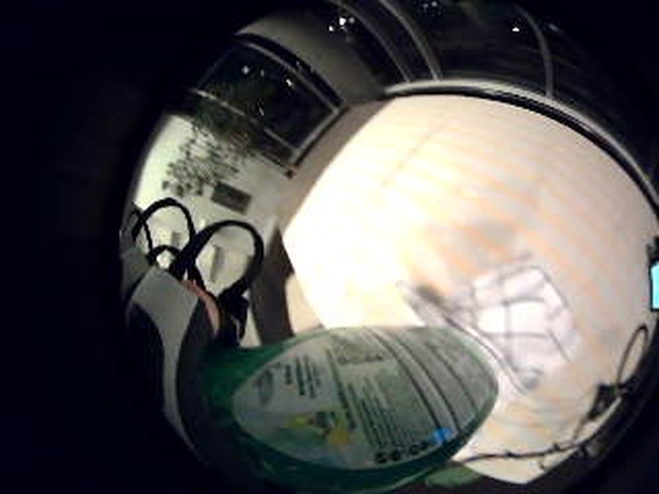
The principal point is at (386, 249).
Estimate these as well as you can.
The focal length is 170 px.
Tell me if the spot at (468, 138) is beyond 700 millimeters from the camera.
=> no
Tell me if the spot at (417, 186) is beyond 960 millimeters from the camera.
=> no
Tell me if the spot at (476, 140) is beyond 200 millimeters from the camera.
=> yes
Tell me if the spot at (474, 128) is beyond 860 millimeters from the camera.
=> no
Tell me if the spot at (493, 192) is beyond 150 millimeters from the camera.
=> yes
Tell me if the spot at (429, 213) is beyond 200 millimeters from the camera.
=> yes
